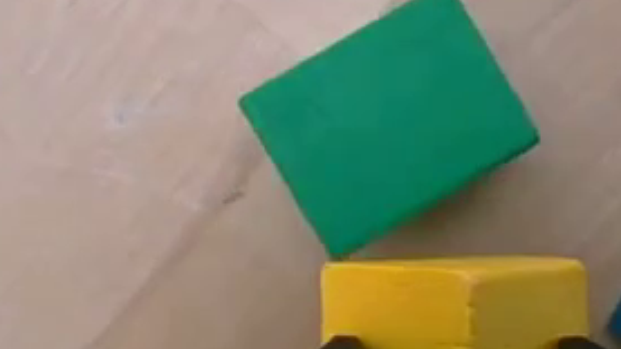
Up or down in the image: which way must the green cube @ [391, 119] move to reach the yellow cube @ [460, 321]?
down
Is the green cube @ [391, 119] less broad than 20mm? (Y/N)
N
